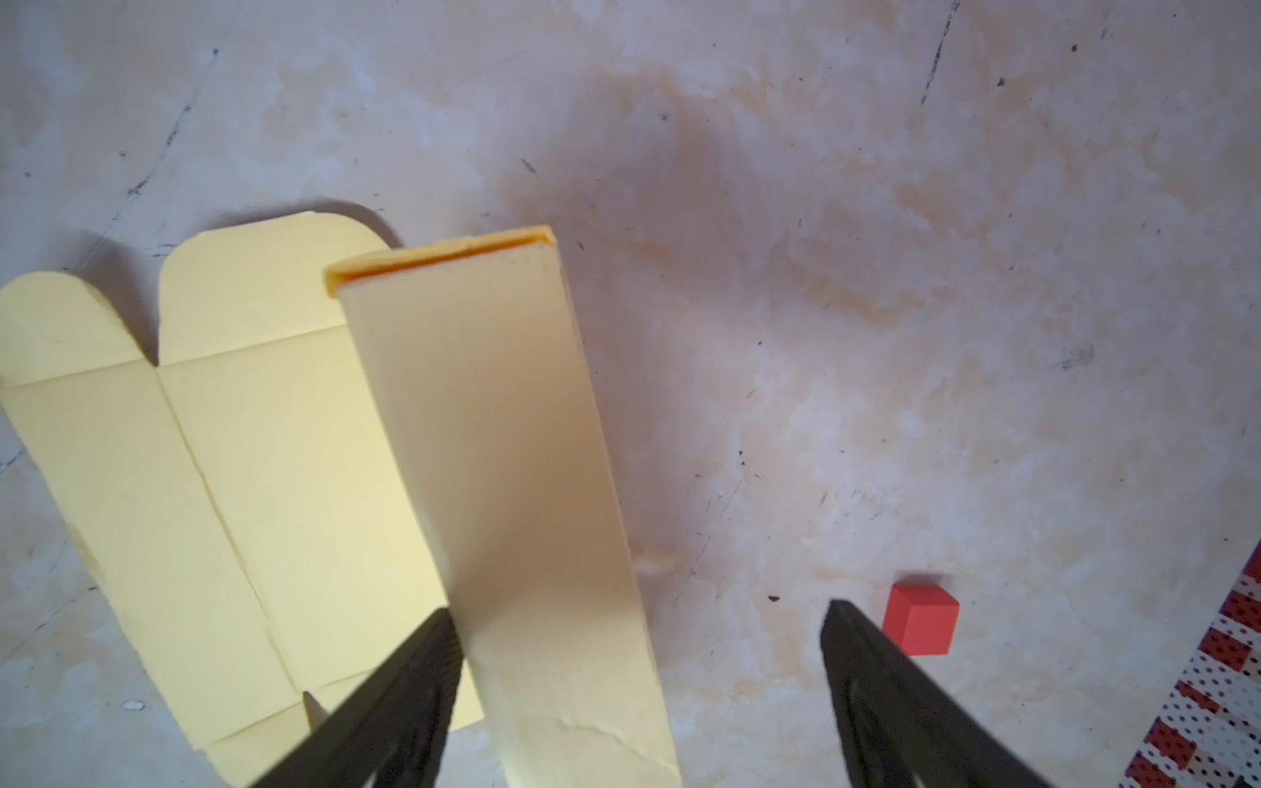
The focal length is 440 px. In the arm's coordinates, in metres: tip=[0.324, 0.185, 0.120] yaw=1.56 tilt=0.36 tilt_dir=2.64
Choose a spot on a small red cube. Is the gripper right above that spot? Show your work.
Small red cube: pixel (921, 624)
Where the gripper would land: (628, 612)
Offset right in the image: about 0.169 m
Offset up in the image: about -0.088 m
Image right, in the arm's axes = (cos(yaw), sin(yaw)) = (cos(1.56), sin(1.56)) = (0.011, 1.000)
Image up, in the arm's axes = (-sin(yaw), cos(yaw)) = (-1.000, 0.011)
Move = offset right * image right + offset up * image up = 0.169 * (0.011, 1.000) + (-0.088) * (-1.000, 0.011) = (0.090, 0.168) m
Goal = tip + move = (0.324, 0.185) + (0.090, 0.168) = (0.414, 0.353) m
Length of the move = sqrt(0.090^2 + 0.168^2) = 0.191 m
Lined up (within 0.02 m)? 0.191 >= 0.02, so no
